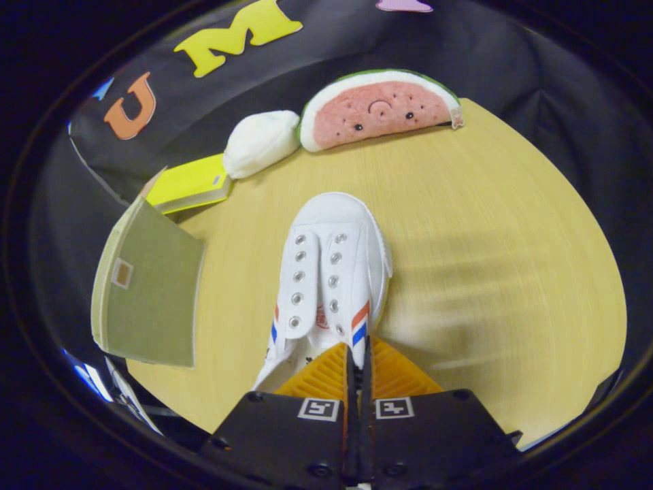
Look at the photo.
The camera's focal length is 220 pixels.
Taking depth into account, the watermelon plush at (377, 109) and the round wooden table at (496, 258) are 29 cm apart.
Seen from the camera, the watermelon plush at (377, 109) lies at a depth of 27 cm.
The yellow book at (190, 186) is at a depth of 43 cm.
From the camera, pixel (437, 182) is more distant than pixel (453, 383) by 13 cm.
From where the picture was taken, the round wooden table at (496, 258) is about 17 cm away.
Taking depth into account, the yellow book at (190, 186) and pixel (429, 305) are 54 cm apart.
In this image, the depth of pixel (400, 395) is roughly 7 cm.
